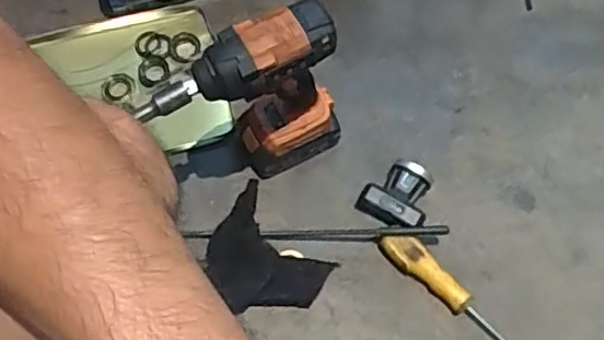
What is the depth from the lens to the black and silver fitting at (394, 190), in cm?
72.9
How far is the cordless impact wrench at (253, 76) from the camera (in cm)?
67.6
